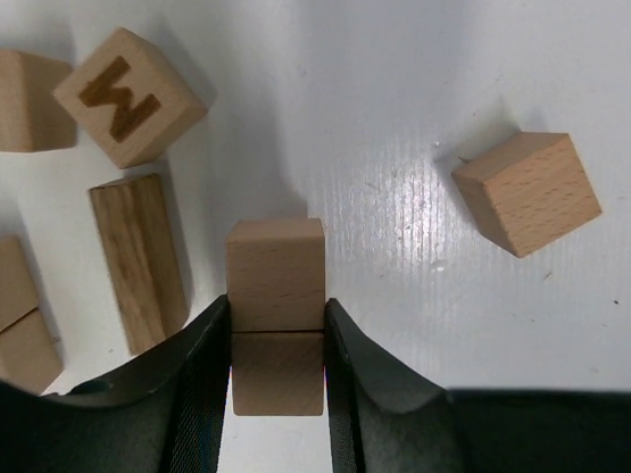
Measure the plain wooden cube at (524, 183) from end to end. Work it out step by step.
True size ≈ 3.8 cm
Edges: (504, 143), (553, 240)
Size in pixels = √((553 - 504)² + (240 - 143)²) = 109 px
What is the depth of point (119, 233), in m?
0.143
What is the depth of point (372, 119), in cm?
16.1
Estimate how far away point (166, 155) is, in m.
0.165
